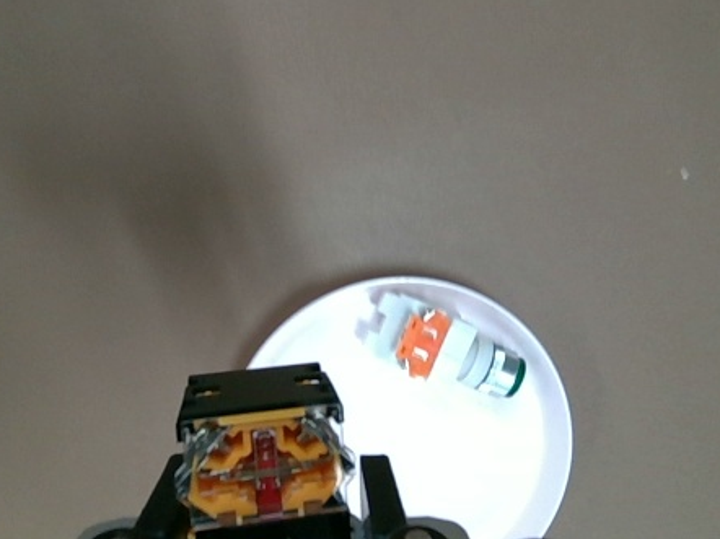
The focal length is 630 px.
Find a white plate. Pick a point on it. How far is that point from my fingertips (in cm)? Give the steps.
Where the fingertips would meet: pixel (280, 486), depth ≈ 16.4 cm
White plate: pixel (482, 461), depth ≈ 34.6 cm
Ahead = object depth - fingertip depth = 34.6 - 16.4 = 18.2 cm
Right of the fingertips ≈ 10.0 cm
Down from the fingertips ≈ 5.3 cm
Total distance = √(ahead² + right² + down²) = √(18.2² + 10.0² + 5.3²) = 21.4 cm
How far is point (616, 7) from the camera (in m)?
0.33
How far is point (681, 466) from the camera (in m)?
0.36
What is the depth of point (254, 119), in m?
0.33
